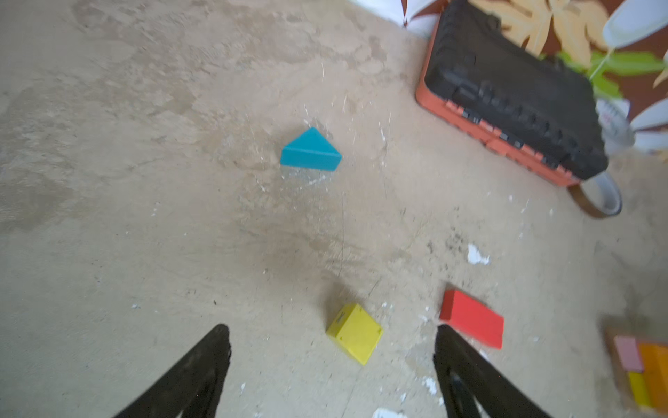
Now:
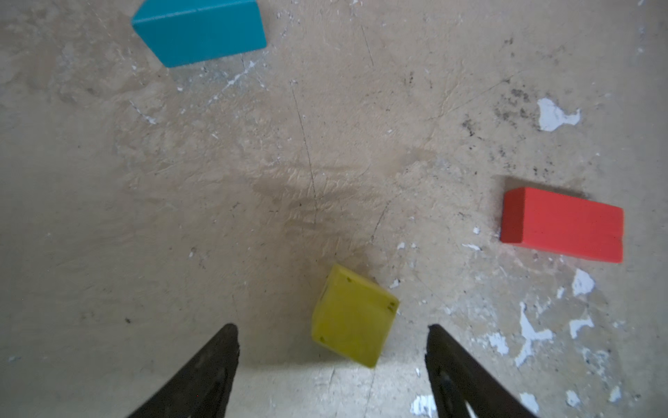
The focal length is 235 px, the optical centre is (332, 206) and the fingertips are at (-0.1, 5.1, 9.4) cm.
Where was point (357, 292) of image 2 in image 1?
[363, 318]
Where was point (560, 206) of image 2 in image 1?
[472, 306]
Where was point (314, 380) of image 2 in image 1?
[317, 378]
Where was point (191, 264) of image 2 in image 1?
[262, 278]
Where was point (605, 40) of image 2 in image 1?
[504, 224]
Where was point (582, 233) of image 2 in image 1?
[482, 325]
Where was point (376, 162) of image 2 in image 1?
[378, 251]
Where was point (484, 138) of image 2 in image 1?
[437, 256]
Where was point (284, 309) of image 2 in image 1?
[310, 324]
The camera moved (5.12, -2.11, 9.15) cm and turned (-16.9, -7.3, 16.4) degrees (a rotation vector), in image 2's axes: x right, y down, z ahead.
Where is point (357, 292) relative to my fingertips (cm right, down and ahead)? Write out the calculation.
In image 1: (363, 318)
Lens distortion: small, but non-square pixels can throw off triangulation
Estimated depth ≈ 9.9 cm
Right of the camera ≈ 1.1 cm
Down from the camera ≈ 3.4 cm
From the fingertips = (right, down, depth) - fingertips = (1.1, 3.4, 9.9) - (-0.1, 5.1, 9.4) = (1.2, -1.7, 0.5) cm
If I closed now, would that point be between the fingertips? maybe
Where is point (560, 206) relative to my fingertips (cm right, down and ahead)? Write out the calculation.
In image 1: (472, 306)
Lens distortion: small
Corrected for the turn = (472, 306) rotated by (16.9, 7.3, -16.4) degrees = (521, 189)
Disparity in x = 521 - 560 = -39 px
Pixels from centre = 521 - 332 = 189 px
Depth = (focal length × move right - pixels from centre × move ahead) / disparity = (235 × 5.12 - 189 × 9.15) / (-39) = (1203.2 - 1729.35) / (-39) = -526.15 / (-39) = 13.5 cm
Right of the camera = (x - centre x) × depth / focal length = (560 - 332) × 13.5 / 235 = 13.1 cm
Down from the camera = (y - centre y) × depth / focal length = (206 - 206) × 13.5 / 235 = 0.0 cm
From the fingertips = (right, down, depth) - fingertips = (13.1, 0.0, 13.5) - (-0.1, 5.1, 9.4) = (13.2, -5.1, 4.1) cm
If I closed now, would that point be between the fingertips? no
